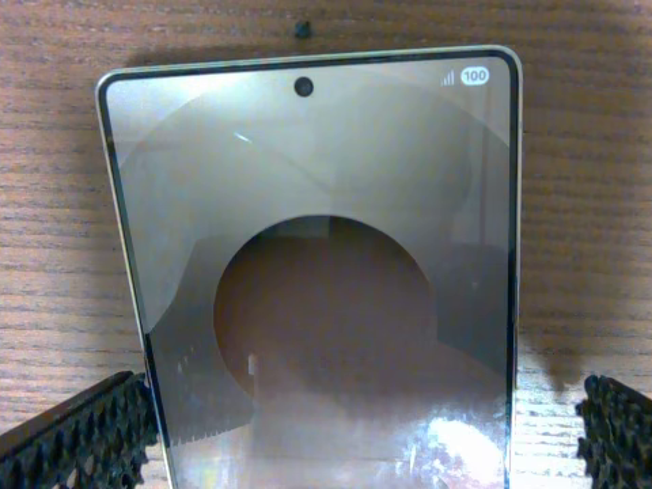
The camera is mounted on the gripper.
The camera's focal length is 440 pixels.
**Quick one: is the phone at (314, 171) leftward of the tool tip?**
yes

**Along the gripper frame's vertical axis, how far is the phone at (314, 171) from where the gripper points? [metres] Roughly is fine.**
0.05 up

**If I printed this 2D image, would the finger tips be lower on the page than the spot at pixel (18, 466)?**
no

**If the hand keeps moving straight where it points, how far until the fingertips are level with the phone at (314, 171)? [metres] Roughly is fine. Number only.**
0.01

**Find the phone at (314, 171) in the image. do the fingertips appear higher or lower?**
lower

